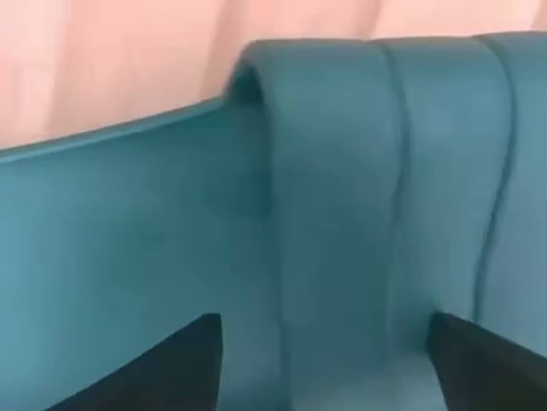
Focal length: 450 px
* **Cam-frame TCP up/down to face the ribbed strap seen at 408,207:** up
* **side shift to align with the ribbed strap seen at 408,207:** right: 0.7 in
* **the ribbed strap seen at 408,207 distance along gripper axis:** 0.3 in
